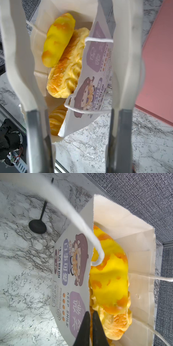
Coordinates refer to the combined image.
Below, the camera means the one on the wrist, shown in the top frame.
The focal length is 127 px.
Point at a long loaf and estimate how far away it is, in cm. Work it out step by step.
Position in the image: (59, 39)
Edges: (44, 65), (69, 13)
Span in the image = sqrt((69 - 44)^2 + (65 - 13)^2) = 58 px
True span ≈ 10.5 cm
Depth = focal length * true span / span in the image = 127 * 10.5 / 58 = 23.0 cm
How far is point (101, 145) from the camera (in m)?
0.422
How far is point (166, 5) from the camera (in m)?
0.421
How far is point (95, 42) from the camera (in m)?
0.217
